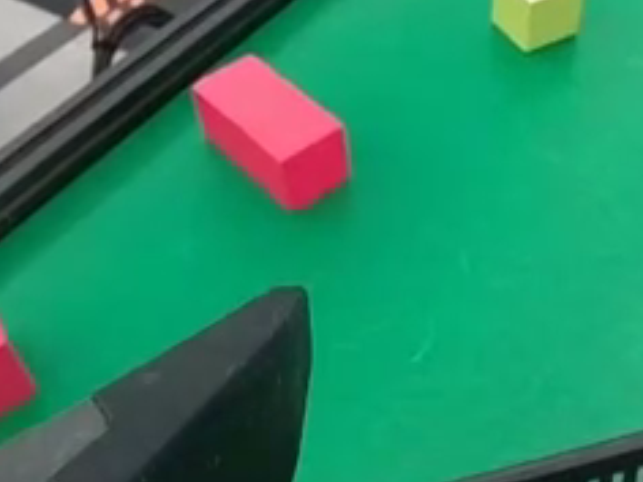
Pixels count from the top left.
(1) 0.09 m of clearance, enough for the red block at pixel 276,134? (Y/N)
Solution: Y
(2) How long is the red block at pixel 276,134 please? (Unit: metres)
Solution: 0.069 m
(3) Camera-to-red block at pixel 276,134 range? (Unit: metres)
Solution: 0.338 m
